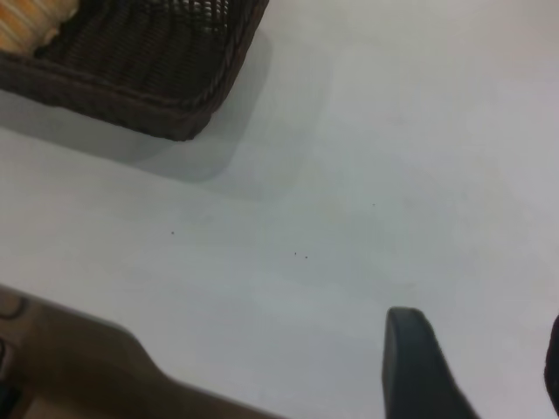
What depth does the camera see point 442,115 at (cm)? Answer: 53.3 centimetres
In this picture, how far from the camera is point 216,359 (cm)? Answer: 41.3 centimetres
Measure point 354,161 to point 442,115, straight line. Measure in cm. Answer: 10.8 centimetres
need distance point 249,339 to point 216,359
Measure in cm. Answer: 3.0 centimetres
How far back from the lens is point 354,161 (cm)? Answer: 50.2 centimetres
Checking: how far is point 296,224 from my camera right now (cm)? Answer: 46.8 centimetres
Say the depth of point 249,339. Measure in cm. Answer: 42.2 centimetres
